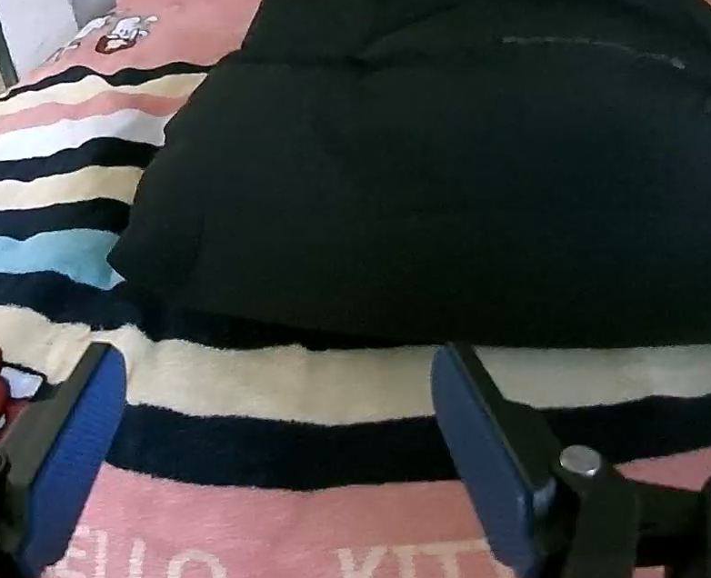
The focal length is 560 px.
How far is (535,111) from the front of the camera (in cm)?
26.1

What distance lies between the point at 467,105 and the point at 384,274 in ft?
0.310

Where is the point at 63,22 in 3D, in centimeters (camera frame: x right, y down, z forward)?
(-71.7, -64.9, 113.0)

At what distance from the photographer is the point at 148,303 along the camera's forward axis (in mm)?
318

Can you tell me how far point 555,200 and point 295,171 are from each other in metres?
0.127

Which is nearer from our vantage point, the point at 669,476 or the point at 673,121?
the point at 669,476

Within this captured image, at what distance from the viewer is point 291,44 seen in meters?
0.340

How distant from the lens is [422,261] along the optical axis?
0.262m

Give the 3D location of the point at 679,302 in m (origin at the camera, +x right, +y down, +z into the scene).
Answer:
(0.176, 0.013, 0.267)

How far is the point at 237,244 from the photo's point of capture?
0.258m

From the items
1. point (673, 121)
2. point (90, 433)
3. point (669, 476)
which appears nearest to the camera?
point (90, 433)

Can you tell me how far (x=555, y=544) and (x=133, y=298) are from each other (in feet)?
0.980

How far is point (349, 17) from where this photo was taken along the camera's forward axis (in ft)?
1.142

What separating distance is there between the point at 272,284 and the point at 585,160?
165mm

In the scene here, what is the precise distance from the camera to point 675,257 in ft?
0.850

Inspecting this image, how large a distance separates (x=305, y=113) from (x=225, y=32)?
450 millimetres

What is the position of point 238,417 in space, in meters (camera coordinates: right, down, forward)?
(-0.055, 0.064, 0.265)

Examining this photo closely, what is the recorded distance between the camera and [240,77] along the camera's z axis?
29.8 centimetres

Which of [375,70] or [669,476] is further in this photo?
[375,70]

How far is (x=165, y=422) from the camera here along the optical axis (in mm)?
261

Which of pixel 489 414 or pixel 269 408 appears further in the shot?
pixel 269 408

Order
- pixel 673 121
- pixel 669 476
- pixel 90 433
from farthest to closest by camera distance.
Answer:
pixel 673 121
pixel 669 476
pixel 90 433

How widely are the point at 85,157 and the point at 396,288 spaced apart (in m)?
0.324
